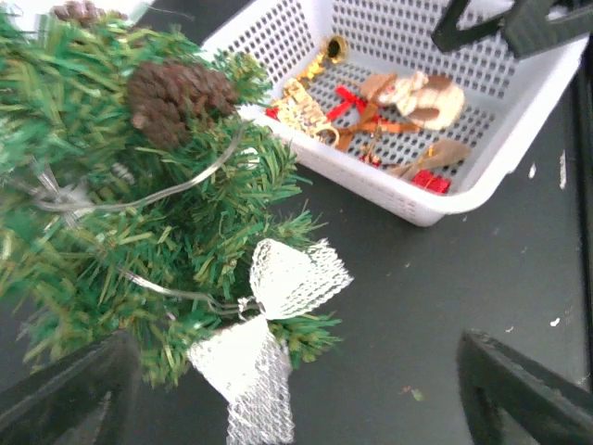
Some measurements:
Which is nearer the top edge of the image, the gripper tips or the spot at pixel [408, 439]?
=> the gripper tips
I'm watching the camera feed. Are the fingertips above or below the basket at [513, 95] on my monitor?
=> below
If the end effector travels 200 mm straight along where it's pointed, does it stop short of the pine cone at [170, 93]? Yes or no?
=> no
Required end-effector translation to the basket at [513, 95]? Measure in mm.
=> right by 238 mm, up by 28 mm, forward by 361 mm
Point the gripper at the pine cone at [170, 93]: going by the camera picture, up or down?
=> up
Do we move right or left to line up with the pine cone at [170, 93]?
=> left
